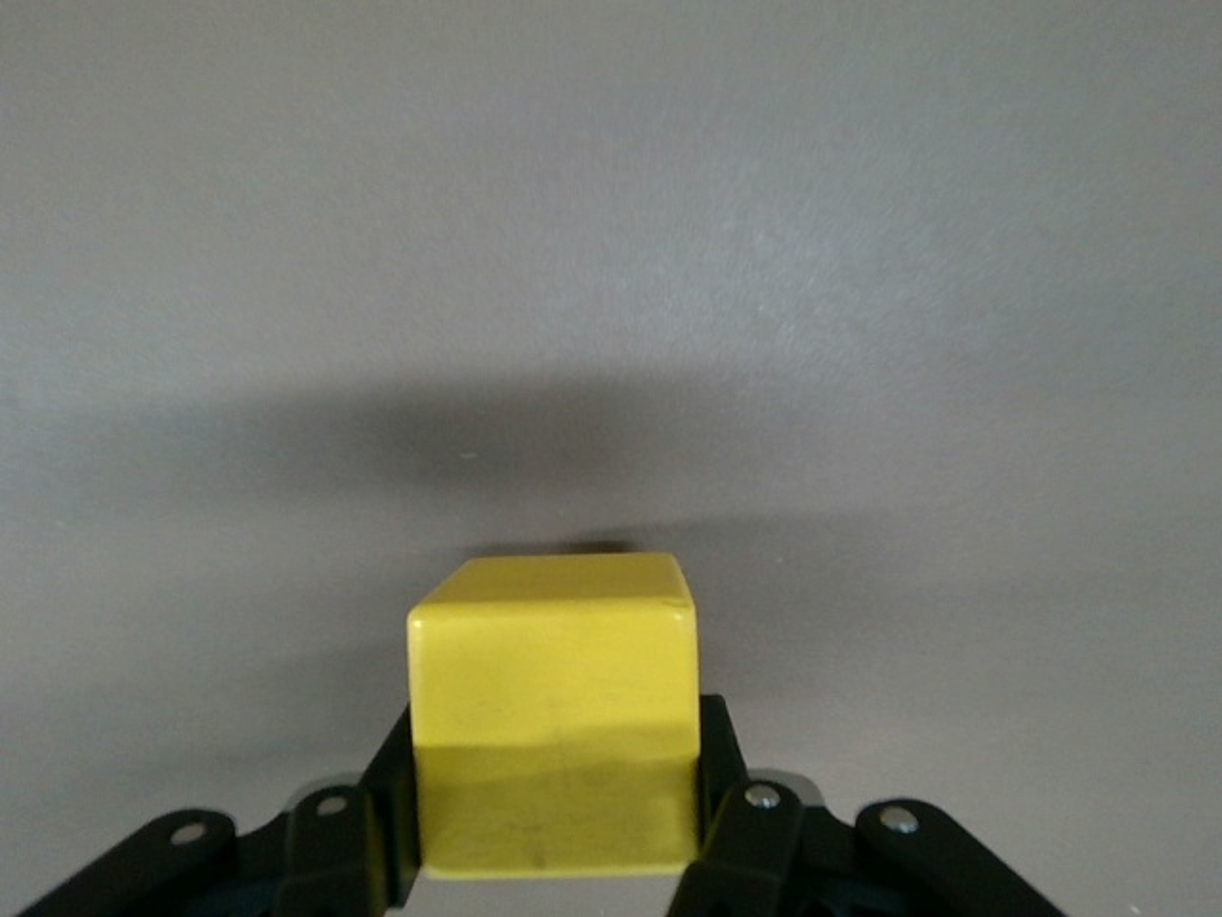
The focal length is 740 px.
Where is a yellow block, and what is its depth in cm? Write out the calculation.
Location: (548, 663)
Edge pixels: (414, 720), (698, 711)
Size in pixels = sqrt((698 - 414)^2 + (720 - 711)^2) = 284 px
Actual size: about 5.0 cm
Distance = focal length * actual size / size in pixels = 740 * 5.0 / 284 = 13.0 cm
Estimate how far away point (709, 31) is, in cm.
16.9
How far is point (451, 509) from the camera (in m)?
0.186
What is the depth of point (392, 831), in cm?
12.0
